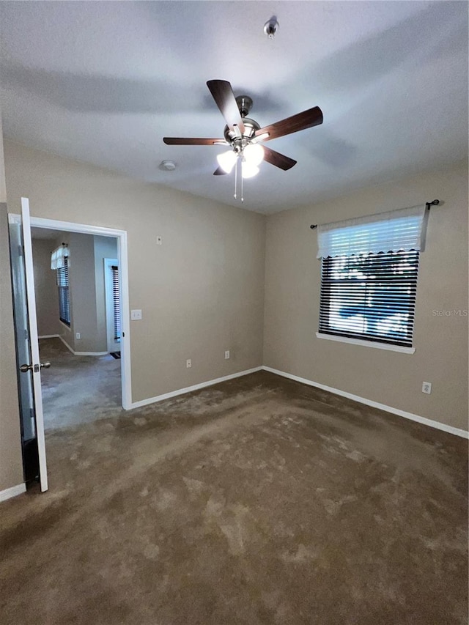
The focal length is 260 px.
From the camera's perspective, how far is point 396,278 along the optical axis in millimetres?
3031

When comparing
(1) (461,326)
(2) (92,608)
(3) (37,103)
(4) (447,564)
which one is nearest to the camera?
(2) (92,608)

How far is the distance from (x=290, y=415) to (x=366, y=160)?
9.05 ft

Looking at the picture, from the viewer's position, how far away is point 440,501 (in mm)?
1852

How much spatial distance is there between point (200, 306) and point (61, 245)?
450 cm

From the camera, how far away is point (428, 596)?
4.23 ft

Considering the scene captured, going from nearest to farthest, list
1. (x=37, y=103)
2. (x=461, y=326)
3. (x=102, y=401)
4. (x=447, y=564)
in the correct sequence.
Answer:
(x=447, y=564) < (x=37, y=103) < (x=461, y=326) < (x=102, y=401)

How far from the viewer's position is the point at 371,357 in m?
3.28

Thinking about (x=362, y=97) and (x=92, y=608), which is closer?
(x=92, y=608)

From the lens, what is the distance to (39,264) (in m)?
7.00

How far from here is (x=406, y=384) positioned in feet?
9.84

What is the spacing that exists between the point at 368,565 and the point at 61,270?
7.45 metres

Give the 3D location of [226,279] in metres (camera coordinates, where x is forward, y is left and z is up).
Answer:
(3.97, 0.12, 0.50)

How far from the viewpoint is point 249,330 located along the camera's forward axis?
4.40 m

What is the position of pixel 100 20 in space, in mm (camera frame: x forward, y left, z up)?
(1215, 626, 1361)

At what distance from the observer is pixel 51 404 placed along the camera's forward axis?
3.25m

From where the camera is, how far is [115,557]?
1439 millimetres

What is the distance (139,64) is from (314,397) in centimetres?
363

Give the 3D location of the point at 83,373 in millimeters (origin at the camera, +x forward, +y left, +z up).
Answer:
(4367, 2520, -1018)

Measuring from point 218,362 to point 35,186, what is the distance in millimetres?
2963

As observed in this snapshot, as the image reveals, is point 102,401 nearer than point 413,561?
No

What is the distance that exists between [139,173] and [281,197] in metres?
1.78

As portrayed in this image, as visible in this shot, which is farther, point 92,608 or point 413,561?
point 413,561
